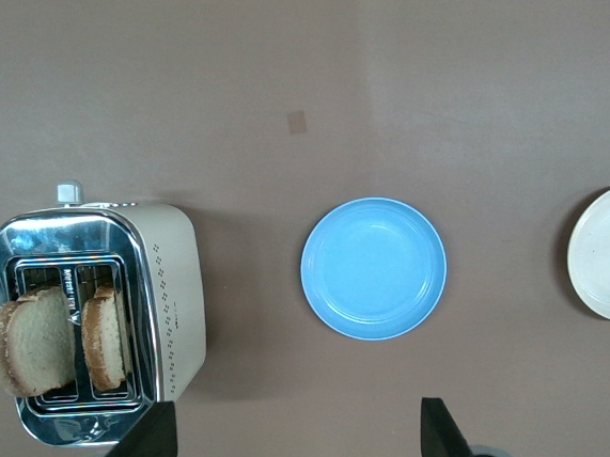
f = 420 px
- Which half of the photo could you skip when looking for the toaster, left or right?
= right
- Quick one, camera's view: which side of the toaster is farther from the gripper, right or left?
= left
